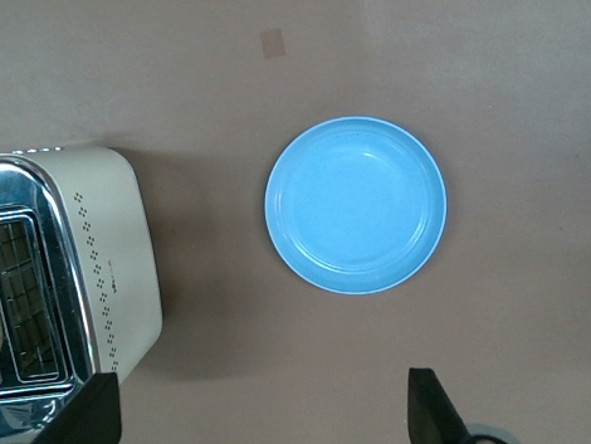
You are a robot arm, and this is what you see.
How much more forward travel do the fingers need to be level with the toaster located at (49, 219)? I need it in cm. Around 23.2 cm to go.
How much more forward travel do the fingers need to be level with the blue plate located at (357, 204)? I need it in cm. Around 39.1 cm to go.
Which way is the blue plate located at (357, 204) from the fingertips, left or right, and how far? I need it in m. Best guess: 0.077 m to the right.
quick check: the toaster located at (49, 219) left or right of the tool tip From what I can see, left.
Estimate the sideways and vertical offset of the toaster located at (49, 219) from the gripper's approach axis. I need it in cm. Shift 19.2 cm to the left and 2.3 cm up.
